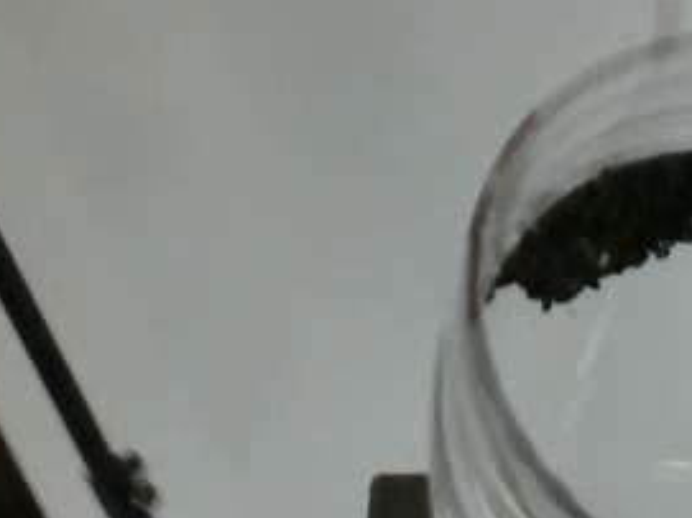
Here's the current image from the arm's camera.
depth from camera for the point at (128, 225)
Report lengths in mm. Roughly is fine. Don't use digits.

One thousand seventy-four millimetres

depth from camera for the point at (404, 210)
Report lengths in mm. Roughly is fine. Don't use digits.

One thousand fifty-four millimetres

depth from camera for the point at (65, 172)
Report lengths in mm. Roughly is fine. Don't use digits.

One thousand seventy-one millimetres

depth from camera for the point at (67, 501)
Report lengths in mm. Roughly is fine. Don't use digits.

One thousand eighty-three millimetres

depth from camera for the point at (195, 259)
Report lengths in mm. Roughly is fine. Don't use digits.

One thousand seventy-four millimetres

depth from camera for the point at (174, 503)
Report lengths in mm. Roughly is fine. Don't use digits.

One thousand one hundred nine millimetres

What depth would a depth sensor at the camera report for the point at (243, 223), in mm? Roughly is fine. Don't use digits.

One thousand sixty-six millimetres

Roughly how far is the point at (195, 259) from the point at (67, 501) in the actual scene, in mm? Roughly is fine. Don't use digits.

One hundred ninety-three millimetres

